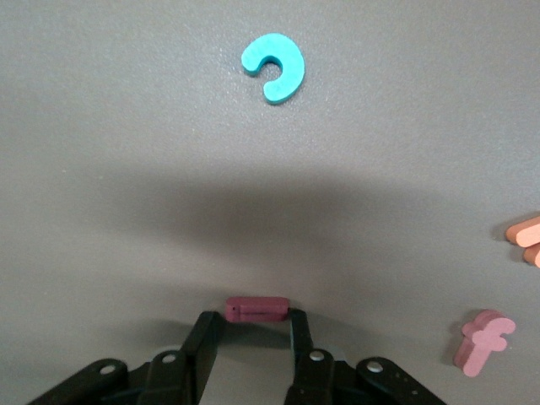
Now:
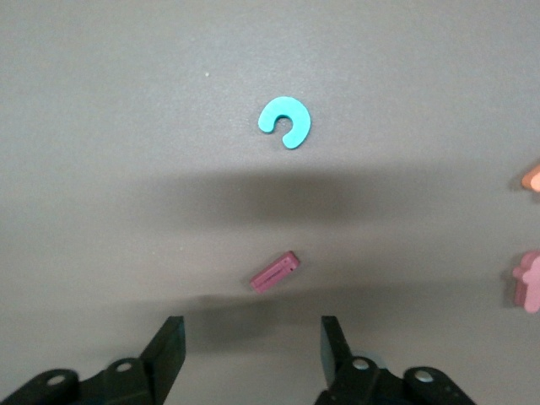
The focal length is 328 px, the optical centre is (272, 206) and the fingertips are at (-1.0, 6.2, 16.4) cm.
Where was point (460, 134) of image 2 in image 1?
[462, 156]
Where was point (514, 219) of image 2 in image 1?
[485, 270]
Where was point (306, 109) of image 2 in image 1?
[302, 57]
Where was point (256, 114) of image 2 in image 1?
[241, 46]
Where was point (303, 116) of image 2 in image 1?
[296, 64]
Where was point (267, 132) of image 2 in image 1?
[250, 71]
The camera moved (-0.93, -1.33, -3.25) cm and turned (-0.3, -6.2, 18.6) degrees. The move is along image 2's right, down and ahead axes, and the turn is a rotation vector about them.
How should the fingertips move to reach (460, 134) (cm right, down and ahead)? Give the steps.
In image 1: (462, 156)
Lens distortion: small
Without the rotation = (462, 156) rotated by (0.3, 6.2, -18.6) degrees = (484, 83)
Parallax in y = 83 - 134 = -51 px
Pixels from centre = 83 - 206 = -123 px
Depth = (focal length · move down - pixels from centre · move ahead) / parallax = (328 · (-1.33) - (-123) · (-3.25)) / (-51) = (-436.24 - 399.75) / (-51) = -835.99 / (-51) = 16.4 cm
Right of the camera = (x - centre x) · depth / focal length = (460 - 272) · 16.4 / 328 = 9.4 cm
Down from the camera = (y - centre y) · depth / focal length = (134 - 206) · 16.4 / 328 = -3.6 cm
Offset = (right, down, depth) - fingertips = (9.4, -3.6, 16.4) - (-1.0, 6.2, 16.4) = (10.4, -9.8, 0.0) cm
Between the fingers? no
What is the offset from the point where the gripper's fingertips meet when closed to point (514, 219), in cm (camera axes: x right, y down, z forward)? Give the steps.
In image 1: (485, 270)
Lens distortion: small
Without the rotation = (485, 270) rotated by (0.3, 6.2, -18.6) degrees = (549, 190)
Parallax in x = 549 - 514 = 35 px
Pixels from centre = 549 - 272 = 277 px
Depth = (focal length · move right - pixels from centre · move ahead) / parallax = (328 · (-0.93) - 277 · (-3.25)) / 35 = (-305.04 - (-900.25)) / 35 = 595.21 / 35 = 17.0 cm
Right of the camera ≈ 12.7 cm
Down from the camera ≈ 0.7 cm
Offset = (right, down, depth) - fingertips = (12.7, 0.7, 17.0) - (-1.0, 6.2, 16.4) = (13.7, -5.5, 0.6) cm
Between the fingers? no
